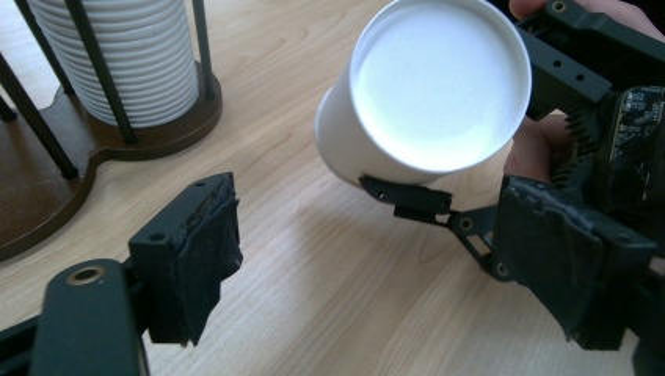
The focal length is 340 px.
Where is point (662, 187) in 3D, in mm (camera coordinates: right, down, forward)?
(108, 0, 110)

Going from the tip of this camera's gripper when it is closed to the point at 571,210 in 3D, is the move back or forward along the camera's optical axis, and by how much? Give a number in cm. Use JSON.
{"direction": "back", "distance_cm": 3.7}

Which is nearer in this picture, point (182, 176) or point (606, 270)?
point (606, 270)

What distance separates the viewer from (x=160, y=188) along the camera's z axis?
8.22 inches

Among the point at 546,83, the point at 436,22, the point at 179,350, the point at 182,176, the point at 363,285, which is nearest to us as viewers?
the point at 436,22

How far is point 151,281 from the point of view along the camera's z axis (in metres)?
0.067

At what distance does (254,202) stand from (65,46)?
0.130m

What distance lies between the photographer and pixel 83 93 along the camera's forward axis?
203 mm

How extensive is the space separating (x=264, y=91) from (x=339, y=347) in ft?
0.660

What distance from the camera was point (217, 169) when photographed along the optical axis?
224 mm

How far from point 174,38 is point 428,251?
0.199m

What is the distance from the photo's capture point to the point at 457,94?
0.110m

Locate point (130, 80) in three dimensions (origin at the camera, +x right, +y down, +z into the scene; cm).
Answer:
(-11.3, -6.0, 19.1)

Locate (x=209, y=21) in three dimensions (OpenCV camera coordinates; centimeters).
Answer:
(-11.8, -16.2, 32.8)

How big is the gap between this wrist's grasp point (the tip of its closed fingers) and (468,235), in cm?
5.3

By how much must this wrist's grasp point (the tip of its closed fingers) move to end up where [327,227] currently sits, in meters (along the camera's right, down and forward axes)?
(-0.013, 0.019, 0.099)

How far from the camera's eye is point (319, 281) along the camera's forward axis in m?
0.190

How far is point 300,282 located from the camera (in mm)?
188

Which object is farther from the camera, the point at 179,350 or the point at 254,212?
the point at 254,212

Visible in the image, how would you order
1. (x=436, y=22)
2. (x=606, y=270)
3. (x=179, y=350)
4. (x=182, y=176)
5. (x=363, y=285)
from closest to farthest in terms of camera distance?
(x=606, y=270) → (x=436, y=22) → (x=179, y=350) → (x=363, y=285) → (x=182, y=176)

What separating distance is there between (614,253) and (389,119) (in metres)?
0.068

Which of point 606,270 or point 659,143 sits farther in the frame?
point 659,143

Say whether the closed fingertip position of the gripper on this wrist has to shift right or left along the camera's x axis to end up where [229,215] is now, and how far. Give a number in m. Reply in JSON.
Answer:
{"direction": "left", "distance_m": 0.039}

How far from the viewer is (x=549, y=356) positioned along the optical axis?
0.610ft

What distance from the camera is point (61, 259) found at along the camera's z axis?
0.573 feet

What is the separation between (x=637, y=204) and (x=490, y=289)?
0.104m

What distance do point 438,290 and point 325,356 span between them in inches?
3.01
